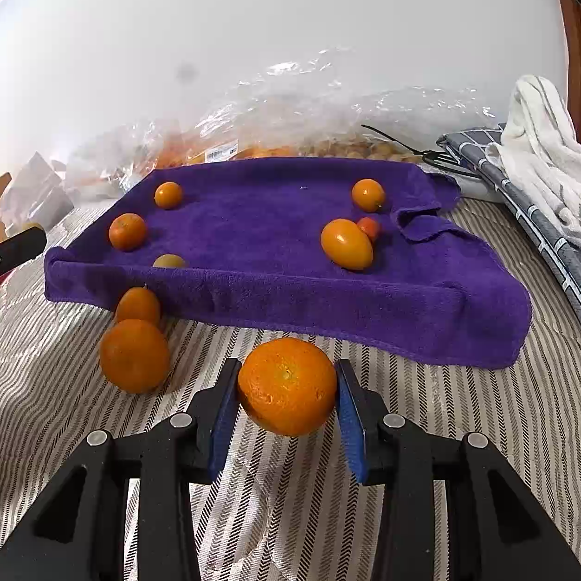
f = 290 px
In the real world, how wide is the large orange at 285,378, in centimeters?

3.7 cm.

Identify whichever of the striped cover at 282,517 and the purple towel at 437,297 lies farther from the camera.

The purple towel.

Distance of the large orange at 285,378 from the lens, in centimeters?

9.8 cm.

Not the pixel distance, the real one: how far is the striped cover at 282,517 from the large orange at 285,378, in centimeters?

6.7 cm.

